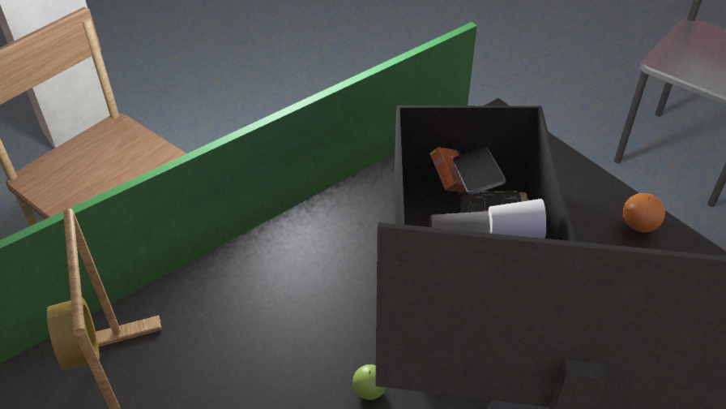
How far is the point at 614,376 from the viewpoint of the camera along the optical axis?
108.3 centimetres

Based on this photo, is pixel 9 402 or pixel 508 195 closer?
pixel 9 402

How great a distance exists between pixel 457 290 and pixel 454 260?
0.201ft

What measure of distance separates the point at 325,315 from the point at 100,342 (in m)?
0.423

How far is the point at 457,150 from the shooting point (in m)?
1.602

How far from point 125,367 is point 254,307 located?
0.260 metres

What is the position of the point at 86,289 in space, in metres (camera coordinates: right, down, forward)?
(-0.577, 0.177, 1.580)

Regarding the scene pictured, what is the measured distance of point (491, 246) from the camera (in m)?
0.926

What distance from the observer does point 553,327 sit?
1022 millimetres

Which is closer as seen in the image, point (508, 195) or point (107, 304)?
point (107, 304)

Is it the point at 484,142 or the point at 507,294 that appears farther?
the point at 484,142

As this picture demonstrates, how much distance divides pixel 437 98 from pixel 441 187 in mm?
360

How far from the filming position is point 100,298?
134.2 cm

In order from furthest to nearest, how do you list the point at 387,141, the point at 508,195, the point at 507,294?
the point at 387,141 > the point at 508,195 > the point at 507,294

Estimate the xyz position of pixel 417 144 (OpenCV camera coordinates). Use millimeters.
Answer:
(118, -129, 1638)

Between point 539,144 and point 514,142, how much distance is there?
0.079 m

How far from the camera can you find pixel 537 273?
37.40 inches

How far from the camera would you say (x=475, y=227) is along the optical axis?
138.9cm

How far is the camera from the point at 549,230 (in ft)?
4.816

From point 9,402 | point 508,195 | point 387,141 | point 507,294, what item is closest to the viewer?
point 507,294

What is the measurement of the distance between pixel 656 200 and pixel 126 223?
109.5 cm

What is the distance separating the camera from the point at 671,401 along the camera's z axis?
1106 millimetres

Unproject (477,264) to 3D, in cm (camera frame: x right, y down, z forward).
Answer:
(14.4, 7.6, 95.4)
